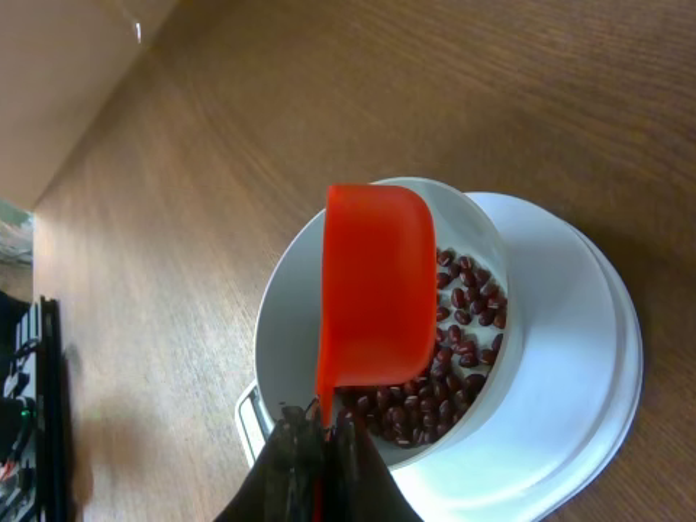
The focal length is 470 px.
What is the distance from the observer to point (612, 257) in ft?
0.73

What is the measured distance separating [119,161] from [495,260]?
641 millimetres

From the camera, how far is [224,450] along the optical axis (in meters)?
0.33

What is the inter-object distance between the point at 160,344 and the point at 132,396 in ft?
0.17

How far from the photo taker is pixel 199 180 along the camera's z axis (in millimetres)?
502

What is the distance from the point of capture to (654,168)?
229 millimetres

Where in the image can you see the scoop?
(374, 296)

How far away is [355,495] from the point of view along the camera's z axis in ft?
0.20

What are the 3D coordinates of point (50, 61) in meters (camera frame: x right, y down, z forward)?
(-0.505, -0.338, 0.769)

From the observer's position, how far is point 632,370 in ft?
0.59

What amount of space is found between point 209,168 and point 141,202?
0.14 meters

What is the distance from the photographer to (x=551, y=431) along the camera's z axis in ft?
0.58

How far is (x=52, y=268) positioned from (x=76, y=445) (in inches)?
13.15

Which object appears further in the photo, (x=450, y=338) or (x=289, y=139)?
(x=289, y=139)

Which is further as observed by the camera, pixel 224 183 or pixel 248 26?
pixel 248 26

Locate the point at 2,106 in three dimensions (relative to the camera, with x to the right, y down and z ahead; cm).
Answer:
(-59.3, -26.5, 77.3)

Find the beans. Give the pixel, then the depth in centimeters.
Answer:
(450,369), 20.1 centimeters

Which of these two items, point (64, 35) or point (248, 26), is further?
point (64, 35)

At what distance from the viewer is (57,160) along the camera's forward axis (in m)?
0.86
